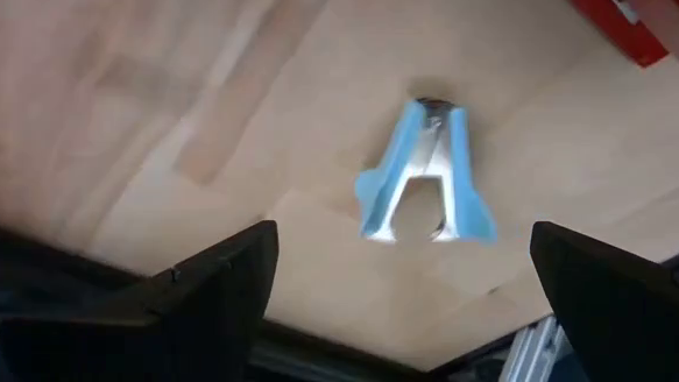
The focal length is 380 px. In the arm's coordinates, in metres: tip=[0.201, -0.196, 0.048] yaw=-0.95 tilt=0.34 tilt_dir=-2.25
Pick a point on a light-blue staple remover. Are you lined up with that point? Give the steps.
Light-blue staple remover: pixel (428, 153)
Where the gripper would land: (391, 179)
Gap right in the picture ≈ 0.013 m
Gap up in the picture ≈ 0.009 m
Picture right, in the arm's axes = (cos(yaw), sin(yaw)) = (cos(-0.95), sin(-0.95)) = (0.582, -0.813)
Picture up, in the arm's axes = (-sin(yaw), cos(yaw)) = (0.813, 0.582)
Move = gap right · picture right + gap up · picture up = 0.013 · (0.582, -0.813) + 0.009 · (0.813, 0.582) = (0.015, -0.005) m
Target = tip + move = (0.201, -0.196) + (0.015, -0.005) = (0.216, -0.201) m
Distance to move = √(0.015² + (-0.005)²) = 0.016 m
Lined up (within 0.02 m)? 0.016 < 0.02, so yes
